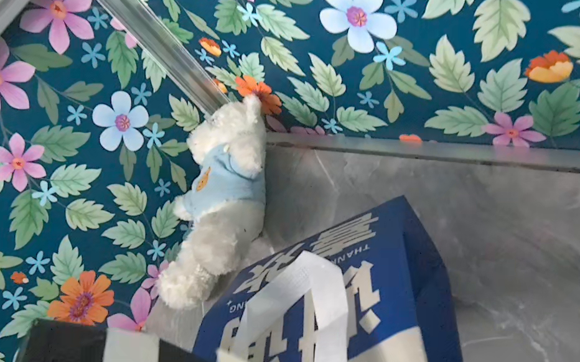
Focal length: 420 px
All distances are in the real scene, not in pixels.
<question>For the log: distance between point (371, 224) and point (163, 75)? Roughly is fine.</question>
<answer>496 mm</answer>
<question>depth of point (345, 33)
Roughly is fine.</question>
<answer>463 mm</answer>
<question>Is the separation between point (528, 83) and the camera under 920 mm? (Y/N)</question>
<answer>Y</answer>
